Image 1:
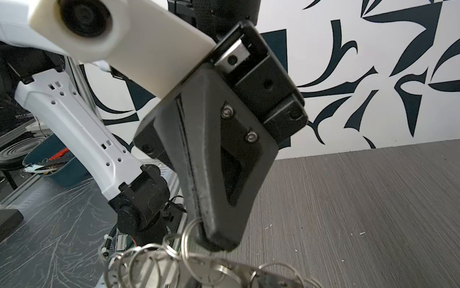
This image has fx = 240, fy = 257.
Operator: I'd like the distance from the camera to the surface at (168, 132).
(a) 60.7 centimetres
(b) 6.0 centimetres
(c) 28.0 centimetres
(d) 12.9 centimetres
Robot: (d)
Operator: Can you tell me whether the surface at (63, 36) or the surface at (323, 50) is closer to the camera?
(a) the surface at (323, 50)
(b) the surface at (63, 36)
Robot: (b)
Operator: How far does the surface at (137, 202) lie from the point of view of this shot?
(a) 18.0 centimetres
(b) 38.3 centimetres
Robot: (b)
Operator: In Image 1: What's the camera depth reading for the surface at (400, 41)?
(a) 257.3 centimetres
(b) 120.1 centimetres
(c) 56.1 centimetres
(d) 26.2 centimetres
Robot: (c)
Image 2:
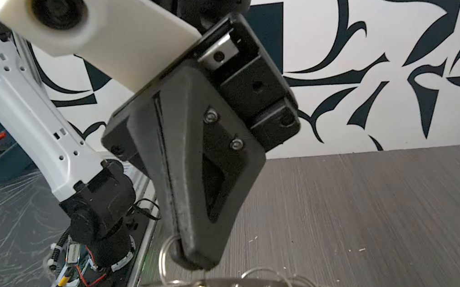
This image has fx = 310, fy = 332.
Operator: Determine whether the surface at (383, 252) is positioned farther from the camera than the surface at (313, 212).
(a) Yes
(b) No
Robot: (b)
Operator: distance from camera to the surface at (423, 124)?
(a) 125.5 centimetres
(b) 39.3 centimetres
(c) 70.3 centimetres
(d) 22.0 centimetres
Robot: (c)
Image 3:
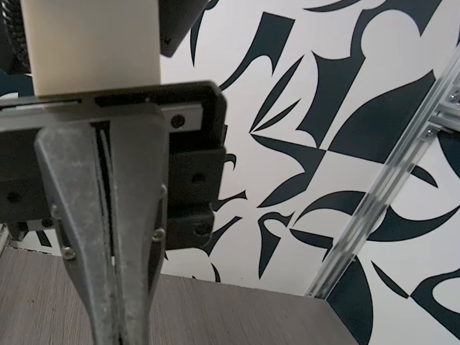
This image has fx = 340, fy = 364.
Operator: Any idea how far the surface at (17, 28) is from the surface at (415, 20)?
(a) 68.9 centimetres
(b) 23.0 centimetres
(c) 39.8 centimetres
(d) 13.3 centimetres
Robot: (a)
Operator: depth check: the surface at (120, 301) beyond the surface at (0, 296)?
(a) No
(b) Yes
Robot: (a)
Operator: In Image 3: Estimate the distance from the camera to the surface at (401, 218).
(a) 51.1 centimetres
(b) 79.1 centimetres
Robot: (b)
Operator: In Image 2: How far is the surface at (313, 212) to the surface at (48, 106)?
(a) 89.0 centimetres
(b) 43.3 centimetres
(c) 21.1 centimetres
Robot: (b)
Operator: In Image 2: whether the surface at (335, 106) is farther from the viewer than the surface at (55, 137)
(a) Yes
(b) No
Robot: (a)
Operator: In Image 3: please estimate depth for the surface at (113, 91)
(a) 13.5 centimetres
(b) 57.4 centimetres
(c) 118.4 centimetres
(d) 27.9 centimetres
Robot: (a)
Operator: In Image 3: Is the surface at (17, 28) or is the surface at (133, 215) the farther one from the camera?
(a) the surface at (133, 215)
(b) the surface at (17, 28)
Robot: (b)
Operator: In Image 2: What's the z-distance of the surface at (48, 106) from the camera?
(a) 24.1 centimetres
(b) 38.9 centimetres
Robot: (b)
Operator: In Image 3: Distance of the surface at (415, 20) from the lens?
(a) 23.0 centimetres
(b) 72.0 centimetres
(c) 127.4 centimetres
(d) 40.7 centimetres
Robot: (b)
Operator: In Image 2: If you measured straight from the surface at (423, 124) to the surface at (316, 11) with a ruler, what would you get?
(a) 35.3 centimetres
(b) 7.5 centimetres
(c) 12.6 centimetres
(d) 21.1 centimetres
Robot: (a)
